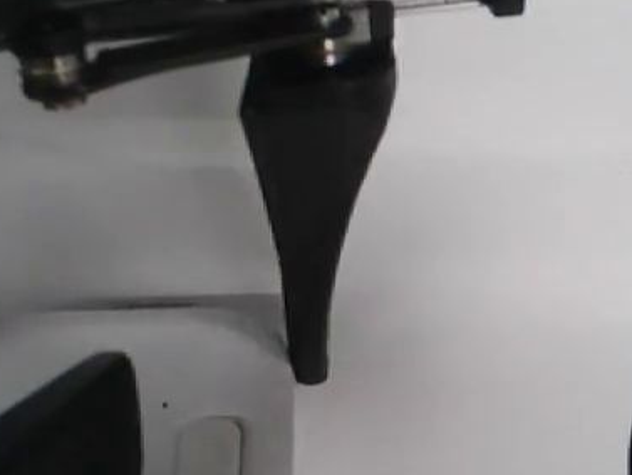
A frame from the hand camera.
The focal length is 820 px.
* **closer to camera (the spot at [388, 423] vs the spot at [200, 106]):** spot at [388, 423]
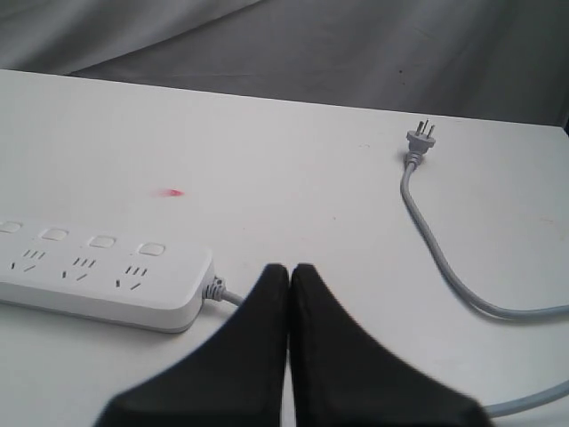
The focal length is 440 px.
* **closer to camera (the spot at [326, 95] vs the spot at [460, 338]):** spot at [460, 338]
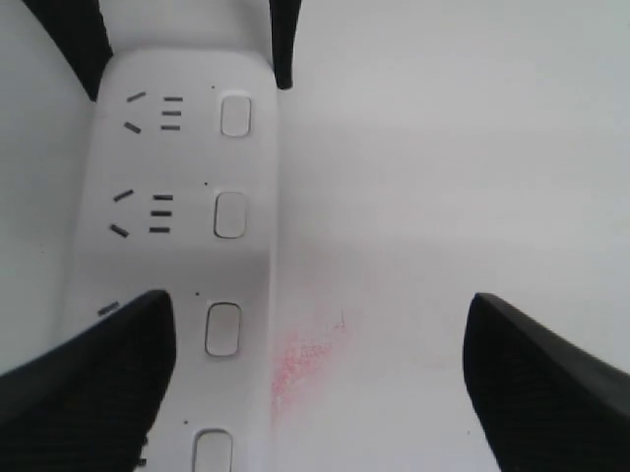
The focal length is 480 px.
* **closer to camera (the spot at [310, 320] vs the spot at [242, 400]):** spot at [242, 400]
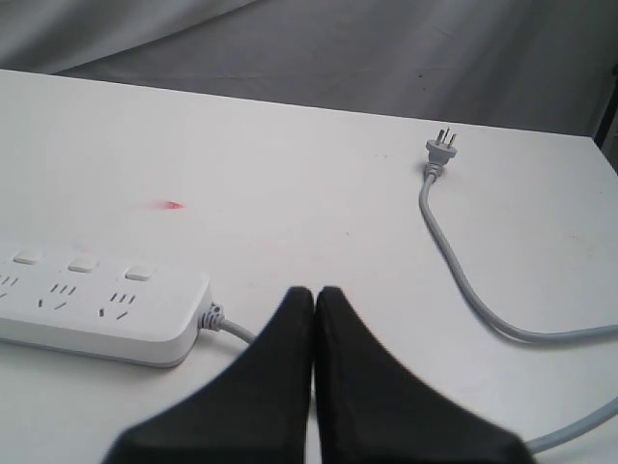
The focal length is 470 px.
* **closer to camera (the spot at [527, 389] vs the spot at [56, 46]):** spot at [527, 389]
